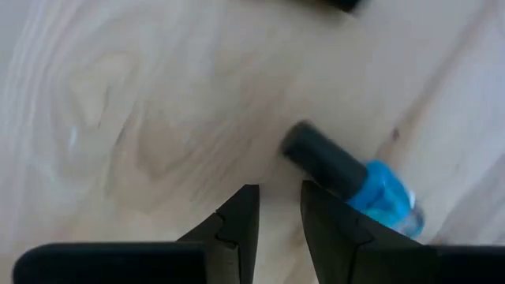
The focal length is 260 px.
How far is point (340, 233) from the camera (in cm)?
6.7
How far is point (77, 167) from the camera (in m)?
0.103
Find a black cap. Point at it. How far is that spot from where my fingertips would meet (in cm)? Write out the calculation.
Where the fingertips would meet: at (278, 189), depth ≈ 11.0 cm
Black cap: at (335, 170), depth ≈ 9.2 cm
Ahead = object depth - fingertip depth = 9.2 - 11.0 = -1.8 cm
Right of the fingertips ≈ 1.9 cm
Down from the fingertips ≈ -1.0 cm
Distance = √(ahead² + right² + down²) = √((-1.8)² + 1.9² + (-1.0)²) = 2.8 cm
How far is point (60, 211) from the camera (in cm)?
10.6
